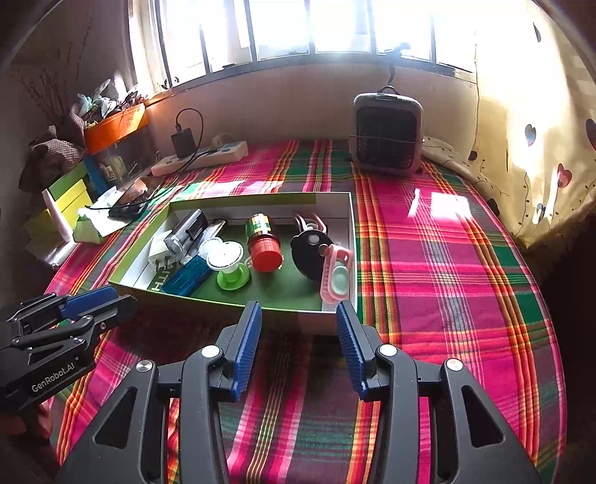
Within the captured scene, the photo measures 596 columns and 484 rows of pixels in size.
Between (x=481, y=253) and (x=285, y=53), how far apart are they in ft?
1.878

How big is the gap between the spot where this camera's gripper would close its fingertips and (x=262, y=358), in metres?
0.059

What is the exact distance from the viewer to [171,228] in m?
0.289

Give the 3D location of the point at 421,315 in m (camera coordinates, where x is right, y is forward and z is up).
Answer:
(0.103, 0.164, -0.054)

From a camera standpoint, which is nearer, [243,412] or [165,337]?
[243,412]

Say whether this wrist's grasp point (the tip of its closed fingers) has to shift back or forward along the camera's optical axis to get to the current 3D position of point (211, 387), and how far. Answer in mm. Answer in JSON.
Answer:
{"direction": "back", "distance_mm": 66}

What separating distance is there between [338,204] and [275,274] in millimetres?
106

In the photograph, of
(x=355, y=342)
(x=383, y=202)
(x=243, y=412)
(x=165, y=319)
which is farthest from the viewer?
(x=383, y=202)

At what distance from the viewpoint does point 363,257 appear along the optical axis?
22.0cm

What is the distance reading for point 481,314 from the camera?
151 millimetres

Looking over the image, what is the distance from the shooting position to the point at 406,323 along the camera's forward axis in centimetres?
16.2

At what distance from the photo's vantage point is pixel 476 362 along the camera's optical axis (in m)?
0.123

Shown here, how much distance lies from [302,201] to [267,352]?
164mm

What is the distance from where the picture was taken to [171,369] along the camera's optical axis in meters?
0.069

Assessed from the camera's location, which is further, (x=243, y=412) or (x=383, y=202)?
(x=383, y=202)

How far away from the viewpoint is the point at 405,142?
0.964 feet

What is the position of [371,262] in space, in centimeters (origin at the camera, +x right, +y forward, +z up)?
(7.3, 21.4, -1.2)

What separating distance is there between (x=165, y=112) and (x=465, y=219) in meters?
0.777

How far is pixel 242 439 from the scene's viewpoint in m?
0.111

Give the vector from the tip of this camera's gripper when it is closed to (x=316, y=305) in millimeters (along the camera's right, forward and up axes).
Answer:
(16, 56, -9)

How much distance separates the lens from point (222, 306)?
0.155m

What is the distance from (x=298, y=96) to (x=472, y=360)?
1.861 feet

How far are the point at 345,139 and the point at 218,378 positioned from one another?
54.5cm

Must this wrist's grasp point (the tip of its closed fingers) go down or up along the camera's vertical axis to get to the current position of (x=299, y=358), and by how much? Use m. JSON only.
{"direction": "down", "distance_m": 0.043}

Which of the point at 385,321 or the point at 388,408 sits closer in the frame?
the point at 388,408

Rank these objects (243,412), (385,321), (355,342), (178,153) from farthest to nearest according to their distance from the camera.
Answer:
(178,153)
(385,321)
(243,412)
(355,342)

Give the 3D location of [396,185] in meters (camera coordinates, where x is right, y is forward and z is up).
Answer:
(0.154, 0.320, 0.099)
